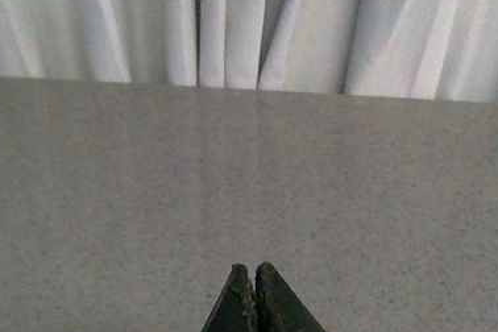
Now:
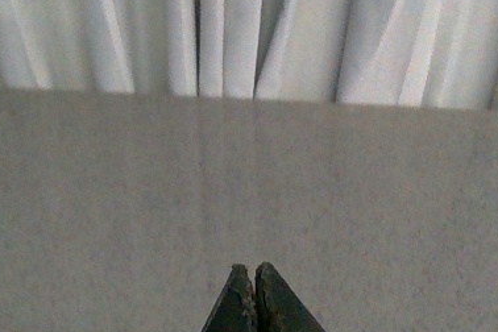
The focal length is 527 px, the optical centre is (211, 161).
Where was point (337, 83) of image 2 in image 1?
[346, 74]
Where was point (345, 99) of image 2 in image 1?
[354, 91]
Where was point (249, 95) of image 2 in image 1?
[252, 86]
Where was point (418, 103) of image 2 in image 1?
[432, 96]
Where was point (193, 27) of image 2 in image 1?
[192, 14]
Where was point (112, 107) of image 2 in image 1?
[107, 99]
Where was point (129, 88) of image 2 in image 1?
[126, 78]
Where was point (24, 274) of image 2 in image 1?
[8, 282]
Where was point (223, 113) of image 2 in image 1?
[224, 106]
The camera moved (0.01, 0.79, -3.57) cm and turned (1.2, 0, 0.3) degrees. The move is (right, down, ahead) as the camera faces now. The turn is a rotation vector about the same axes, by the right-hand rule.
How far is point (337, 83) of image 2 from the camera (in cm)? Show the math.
Match in image 1: (346, 74)
Lens distortion: small
With the camera's turn undone = (346, 74) rotated by (-1.2, 0, -0.3) degrees = (345, 85)
Shift in x = 345 - 337 = 8 px, too small to triangulate
Depth: about 66.1 cm
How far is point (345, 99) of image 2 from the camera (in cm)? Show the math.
Match in image 1: (354, 91)
Lens distortion: small
With the camera's turn undone = (354, 91) rotated by (-1.2, 0, -0.3) degrees = (353, 101)
Shift in x = 353 - 345 = 8 px, too small to triangulate
Depth: about 65.5 cm
